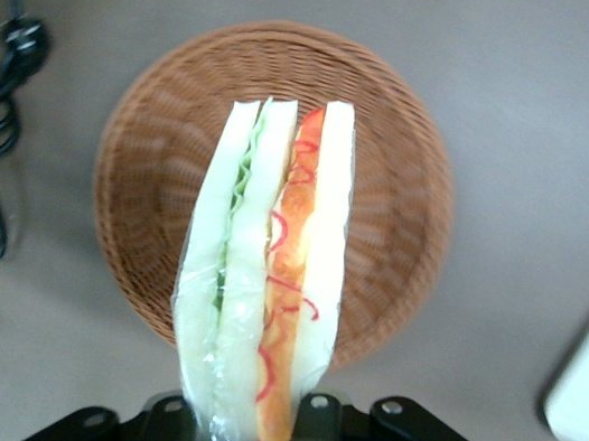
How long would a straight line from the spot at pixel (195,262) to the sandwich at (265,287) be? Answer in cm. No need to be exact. 2 cm
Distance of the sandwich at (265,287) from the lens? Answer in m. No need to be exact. The depth is 0.12 m.
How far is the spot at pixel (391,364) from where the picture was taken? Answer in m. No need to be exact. It's 0.43 m away.
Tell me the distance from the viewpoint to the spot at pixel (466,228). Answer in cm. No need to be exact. The depth is 40 cm.
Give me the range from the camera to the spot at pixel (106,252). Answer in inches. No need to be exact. Maybe 15 in.
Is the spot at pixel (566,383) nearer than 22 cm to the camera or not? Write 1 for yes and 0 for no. 0
